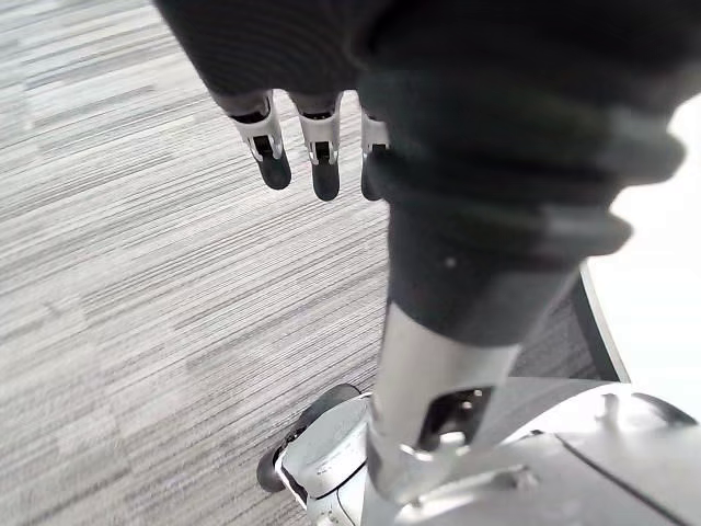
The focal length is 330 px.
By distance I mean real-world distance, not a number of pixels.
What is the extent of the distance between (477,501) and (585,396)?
2.97 inches

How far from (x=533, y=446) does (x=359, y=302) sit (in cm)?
47.3

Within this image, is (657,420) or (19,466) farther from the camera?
(19,466)

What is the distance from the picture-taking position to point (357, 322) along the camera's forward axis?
23.66 inches

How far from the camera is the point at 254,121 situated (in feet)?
0.42

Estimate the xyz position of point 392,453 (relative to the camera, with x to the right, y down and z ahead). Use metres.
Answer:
(0.010, 0.053, 0.098)

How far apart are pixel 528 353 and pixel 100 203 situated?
86.7 centimetres

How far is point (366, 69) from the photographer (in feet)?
0.20

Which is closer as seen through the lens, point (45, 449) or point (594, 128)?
point (594, 128)

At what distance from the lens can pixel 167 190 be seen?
65.9 cm

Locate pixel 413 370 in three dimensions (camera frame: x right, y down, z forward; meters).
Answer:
(0.013, 0.024, 0.080)

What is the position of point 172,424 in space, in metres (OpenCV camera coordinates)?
(-0.295, 0.240, 0.526)

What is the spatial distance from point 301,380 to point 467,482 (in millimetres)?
458

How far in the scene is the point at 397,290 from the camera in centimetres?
7.6

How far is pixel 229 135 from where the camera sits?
717 mm

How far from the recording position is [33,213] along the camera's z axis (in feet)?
2.03

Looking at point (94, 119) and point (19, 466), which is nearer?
point (19, 466)

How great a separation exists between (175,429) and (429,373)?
1.920 ft

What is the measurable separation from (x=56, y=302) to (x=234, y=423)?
37.3cm

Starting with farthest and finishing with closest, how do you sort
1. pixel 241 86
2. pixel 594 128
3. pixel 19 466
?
pixel 19 466
pixel 241 86
pixel 594 128

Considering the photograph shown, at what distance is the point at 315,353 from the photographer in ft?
1.90

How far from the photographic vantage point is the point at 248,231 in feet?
2.10

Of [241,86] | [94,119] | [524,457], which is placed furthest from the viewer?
[94,119]
